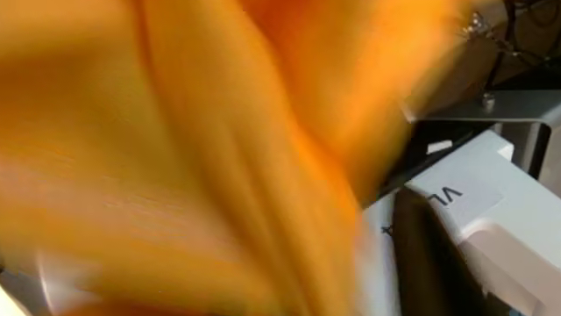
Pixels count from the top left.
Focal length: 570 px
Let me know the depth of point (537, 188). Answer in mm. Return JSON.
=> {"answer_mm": 361}
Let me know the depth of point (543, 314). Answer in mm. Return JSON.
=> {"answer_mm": 337}
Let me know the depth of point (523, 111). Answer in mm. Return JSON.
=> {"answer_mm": 406}
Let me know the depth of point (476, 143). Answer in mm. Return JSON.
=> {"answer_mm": 397}
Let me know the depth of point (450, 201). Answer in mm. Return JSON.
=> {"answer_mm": 364}
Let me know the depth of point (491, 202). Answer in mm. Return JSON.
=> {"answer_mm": 359}
